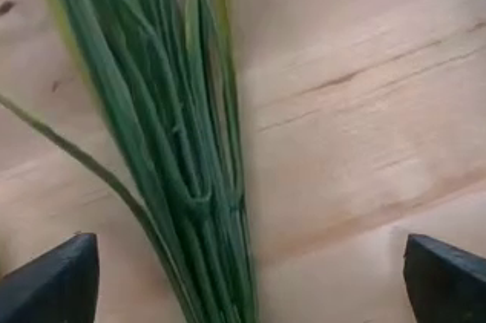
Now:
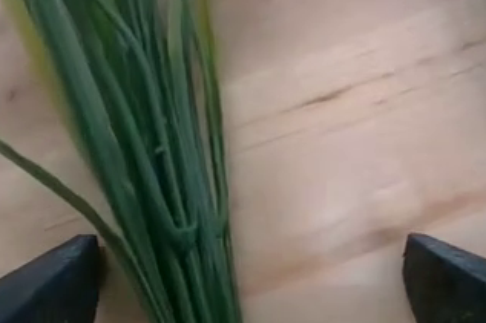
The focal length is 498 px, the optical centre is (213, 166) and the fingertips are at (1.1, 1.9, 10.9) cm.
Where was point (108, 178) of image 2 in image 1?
[131, 156]
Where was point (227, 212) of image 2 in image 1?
[243, 186]
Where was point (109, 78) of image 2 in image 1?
[132, 68]
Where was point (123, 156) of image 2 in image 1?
[144, 137]
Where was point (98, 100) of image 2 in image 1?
[123, 87]
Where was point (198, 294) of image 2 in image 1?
[213, 260]
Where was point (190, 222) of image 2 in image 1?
[204, 194]
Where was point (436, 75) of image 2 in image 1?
[448, 55]
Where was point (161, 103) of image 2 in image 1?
[178, 88]
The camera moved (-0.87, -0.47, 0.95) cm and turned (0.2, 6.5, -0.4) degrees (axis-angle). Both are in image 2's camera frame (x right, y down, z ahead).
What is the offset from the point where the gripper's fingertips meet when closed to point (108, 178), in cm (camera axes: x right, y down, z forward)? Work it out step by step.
Match in image 1: (131, 156)
Lens distortion: small
Without the rotation = (131, 156) rotated by (-0.2, -6.5, 0.4) degrees = (72, 157)
Parallax in x = 72 - 108 = -36 px
Pixels from centre = 72 - 213 = -141 px
Depth = (focal length * move right - pixels from centre * move ahead) / parallax = (498 * (-0.87) - (-141) * 0.95) / (-36) = (-433.26 - (-133.95)) / (-36) = -299.31 / (-36) = 8.3 cm
Right of the camera = (x - centre x) * depth / focal length = (108 - 213) * 8.3 / 498 = -1.8 cm
Down from the camera = (y - centre y) * depth / focal length = (178 - 166) * 8.3 / 498 = 0.2 cm
Offset = (right, down, depth) - fingertips = (-1.8, 0.2, 8.3) - (1.1, 1.9, 10.9) = (-2.9, -1.7, -2.6) cm
Between the fingers? no
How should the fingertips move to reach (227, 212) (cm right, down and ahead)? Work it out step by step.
Match in image 1: (243, 186)
Lens distortion: small
Without the rotation = (243, 186) rotated by (-0.2, -6.5, 0.4) degrees = (186, 188)
Parallax in x = 186 - 227 = -41 px
Pixels from centre = 186 - 213 = -27 px
Depth = (focal length * move right - pixels from centre * move ahead) / parallax = (498 * (-0.87) - (-27) * 0.95) / (-41) = (-433.26 - (-25.65)) / (-41) = -407.61 / (-41) = 9.9 cm
Right of the camera = (x - centre x) * depth / focal length = (227 - 213) * 9.9 / 498 = 0.3 cm
Down from the camera = (y - centre y) * depth / focal length = (212 - 166) * 9.9 / 498 = 0.9 cm
Offset = (right, down, depth) - fingertips = (0.3, 0.9, 9.9) - (1.1, 1.9, 10.9) = (-0.8, -1.0, -1.0) cm
Between the fingers? maybe
